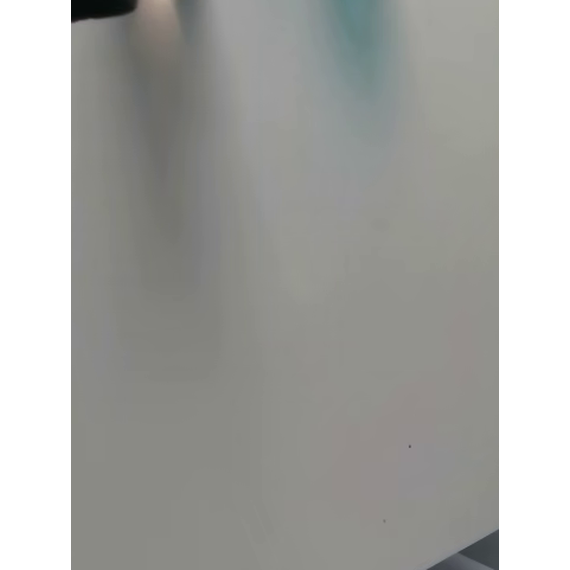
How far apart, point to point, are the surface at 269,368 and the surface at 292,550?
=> 5.0 inches.
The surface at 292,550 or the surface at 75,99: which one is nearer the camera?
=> The surface at 75,99.
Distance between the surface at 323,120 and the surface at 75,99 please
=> 7.0 inches.
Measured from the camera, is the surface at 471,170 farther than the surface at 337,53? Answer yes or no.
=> Yes.
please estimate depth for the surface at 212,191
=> 17.3 inches.
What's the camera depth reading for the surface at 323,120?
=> 19.5 inches.
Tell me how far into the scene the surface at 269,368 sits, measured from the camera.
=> 18.7 inches.
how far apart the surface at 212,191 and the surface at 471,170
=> 10.4 inches.
